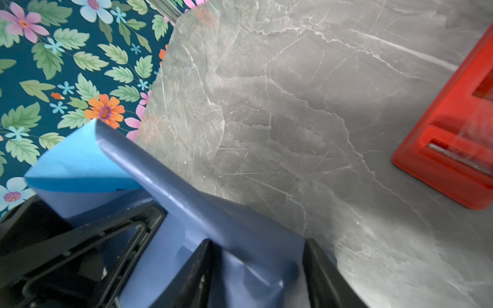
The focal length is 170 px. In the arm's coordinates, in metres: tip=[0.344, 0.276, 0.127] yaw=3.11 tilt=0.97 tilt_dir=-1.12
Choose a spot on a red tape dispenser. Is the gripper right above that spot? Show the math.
Red tape dispenser: pixel (444, 153)
Going straight down, the gripper lands at: (256, 246)
Gap right in the image ≈ 0.098 m
Gap up in the image ≈ 0.045 m
Image right, in the arm's axes = (cos(yaw), sin(yaw)) = (cos(3.11), sin(3.11)) = (-1.000, 0.032)
Image up, in the arm's axes = (-sin(yaw), cos(yaw)) = (-0.032, -1.000)
Move = gap right · image right + gap up · image up = 0.098 · (-1.000, 0.032) + 0.045 · (-0.032, -1.000) = (-0.099, -0.042) m
Target = tip + move = (0.344, 0.276) + (-0.099, -0.042) = (0.245, 0.234) m
Distance to move = √((-0.099)² + (-0.042)²) = 0.108 m
Lined up (within 0.02 m)? 0.108 ≥ 0.02, so no
